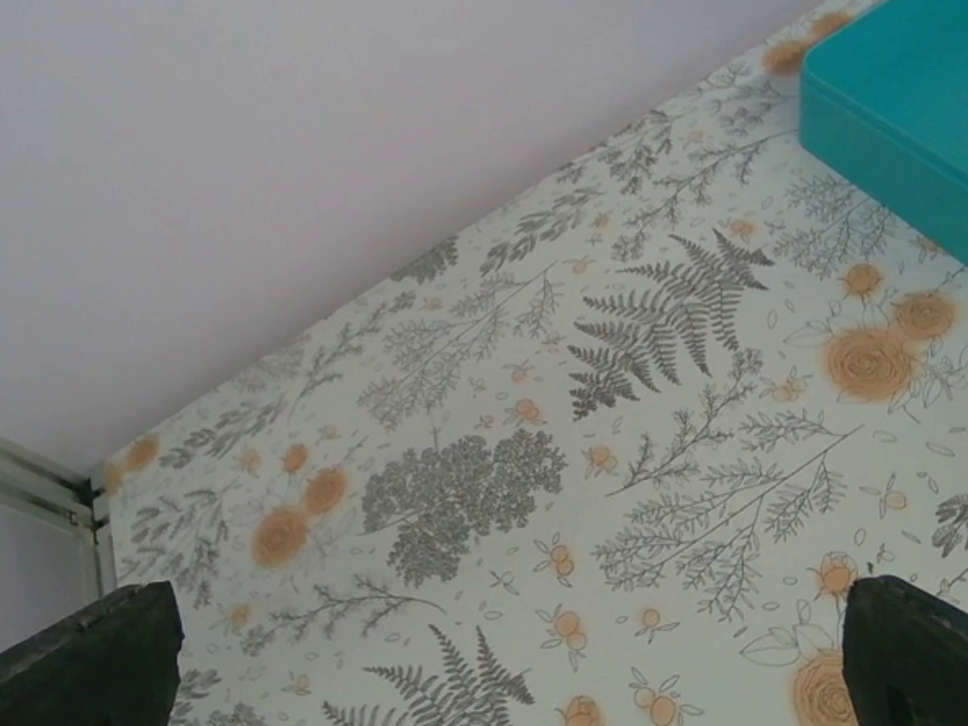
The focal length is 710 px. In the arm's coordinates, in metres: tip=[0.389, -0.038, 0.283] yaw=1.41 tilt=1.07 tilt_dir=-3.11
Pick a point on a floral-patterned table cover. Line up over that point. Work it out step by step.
Floral-patterned table cover: at (513, 521)
Going straight down, the gripper lands: below the image
Offset right in the image: about -0.090 m
Offset up in the image: about 0.129 m
Image right, in the arm's axes = (cos(yaw), sin(yaw)) = (cos(1.41), sin(1.41)) = (0.160, 0.987)
Image up, in the arm's axes = (-sin(yaw), cos(yaw)) = (-0.987, 0.160)
Move = offset right * image right + offset up * image up = -0.090 * (0.160, 0.987) + 0.129 * (-0.987, 0.160) = (-0.142, -0.068) m
Target = tip + move = (0.389, -0.038) + (-0.142, -0.068) = (0.247, -0.106) m
Length of the move = sqrt((-0.142)^2 + (-0.068)^2) = 0.157 m
Lined up before the move (within 0.02 m)? 0.157 >= 0.02, so no
